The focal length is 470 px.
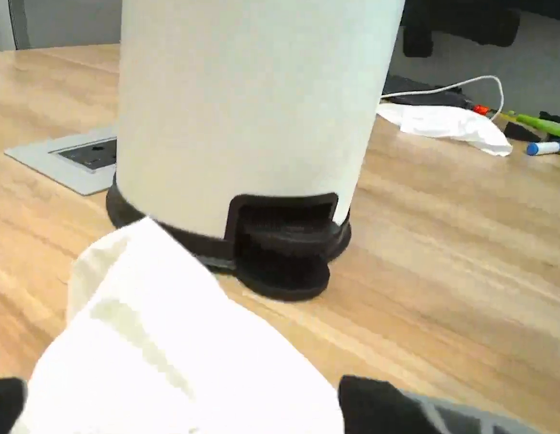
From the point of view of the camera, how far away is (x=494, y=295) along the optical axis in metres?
0.325

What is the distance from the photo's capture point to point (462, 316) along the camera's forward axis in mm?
293

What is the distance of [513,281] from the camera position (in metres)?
0.349

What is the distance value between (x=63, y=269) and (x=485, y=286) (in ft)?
0.912

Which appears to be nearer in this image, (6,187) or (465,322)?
(465,322)

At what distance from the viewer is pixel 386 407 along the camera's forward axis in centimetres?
9.5

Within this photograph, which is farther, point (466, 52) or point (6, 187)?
point (466, 52)

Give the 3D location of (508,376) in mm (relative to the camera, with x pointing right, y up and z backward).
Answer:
(122, -82, -249)

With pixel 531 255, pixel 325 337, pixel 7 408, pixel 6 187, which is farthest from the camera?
pixel 531 255

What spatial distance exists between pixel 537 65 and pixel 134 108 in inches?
38.93

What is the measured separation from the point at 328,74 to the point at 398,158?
34.5 centimetres

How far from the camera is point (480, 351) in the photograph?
0.264 m

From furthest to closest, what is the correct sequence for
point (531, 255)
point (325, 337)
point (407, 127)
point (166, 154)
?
1. point (407, 127)
2. point (531, 255)
3. point (166, 154)
4. point (325, 337)

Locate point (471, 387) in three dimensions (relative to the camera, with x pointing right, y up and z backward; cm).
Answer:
(9.7, -8.3, -23.6)

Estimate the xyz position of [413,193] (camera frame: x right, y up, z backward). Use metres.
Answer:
(0.129, 0.023, -0.469)

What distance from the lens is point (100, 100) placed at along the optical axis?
588mm

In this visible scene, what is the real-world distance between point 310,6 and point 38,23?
0.932 metres

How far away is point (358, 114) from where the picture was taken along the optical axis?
0.279 meters

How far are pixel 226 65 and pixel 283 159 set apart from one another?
0.189 feet

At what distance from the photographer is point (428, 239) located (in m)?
0.383

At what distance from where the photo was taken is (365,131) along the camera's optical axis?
295 millimetres

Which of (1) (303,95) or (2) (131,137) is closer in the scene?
(1) (303,95)

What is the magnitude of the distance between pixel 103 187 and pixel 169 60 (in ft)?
0.475
